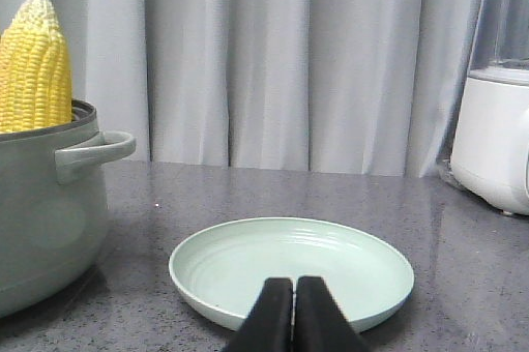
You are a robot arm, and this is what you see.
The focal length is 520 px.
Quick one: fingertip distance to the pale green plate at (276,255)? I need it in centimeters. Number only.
35.7
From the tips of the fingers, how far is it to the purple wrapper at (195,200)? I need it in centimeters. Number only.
not found
